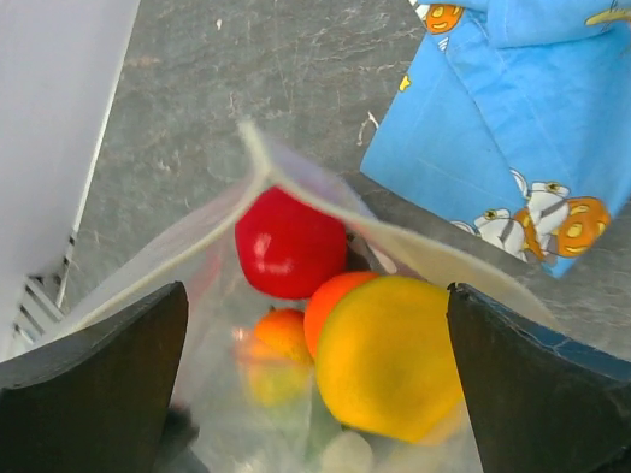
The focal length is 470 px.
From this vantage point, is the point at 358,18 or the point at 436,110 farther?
the point at 358,18

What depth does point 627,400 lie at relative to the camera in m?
0.06

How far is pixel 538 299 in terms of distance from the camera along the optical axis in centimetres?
26.6

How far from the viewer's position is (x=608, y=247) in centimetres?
24.8

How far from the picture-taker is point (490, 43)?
0.917 ft

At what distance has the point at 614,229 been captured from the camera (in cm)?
24.7

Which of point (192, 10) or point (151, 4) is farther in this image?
point (151, 4)

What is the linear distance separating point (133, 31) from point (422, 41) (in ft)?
1.20

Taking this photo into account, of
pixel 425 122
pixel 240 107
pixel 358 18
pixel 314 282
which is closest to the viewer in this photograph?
pixel 314 282

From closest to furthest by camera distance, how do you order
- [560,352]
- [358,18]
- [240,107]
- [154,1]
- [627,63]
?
[560,352] → [627,63] → [358,18] → [240,107] → [154,1]

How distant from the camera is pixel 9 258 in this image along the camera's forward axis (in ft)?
1.98

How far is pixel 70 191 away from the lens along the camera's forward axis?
2.048 ft

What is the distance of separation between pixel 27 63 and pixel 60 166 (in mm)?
128

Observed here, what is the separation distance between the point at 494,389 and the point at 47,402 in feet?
0.30

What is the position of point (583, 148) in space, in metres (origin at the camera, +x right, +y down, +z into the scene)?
(0.146, -0.048, 0.252)

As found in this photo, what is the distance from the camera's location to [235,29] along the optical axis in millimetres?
432

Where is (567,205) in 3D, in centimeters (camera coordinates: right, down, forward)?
(13.7, -1.7, 25.2)

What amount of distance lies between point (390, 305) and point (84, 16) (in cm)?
54.9

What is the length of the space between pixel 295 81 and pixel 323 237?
0.16m

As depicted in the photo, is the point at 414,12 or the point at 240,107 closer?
the point at 414,12

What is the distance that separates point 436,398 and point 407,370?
0.74 inches

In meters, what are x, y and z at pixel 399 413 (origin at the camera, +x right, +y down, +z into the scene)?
(0.038, 0.081, 0.214)

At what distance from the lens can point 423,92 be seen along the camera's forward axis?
0.32 meters
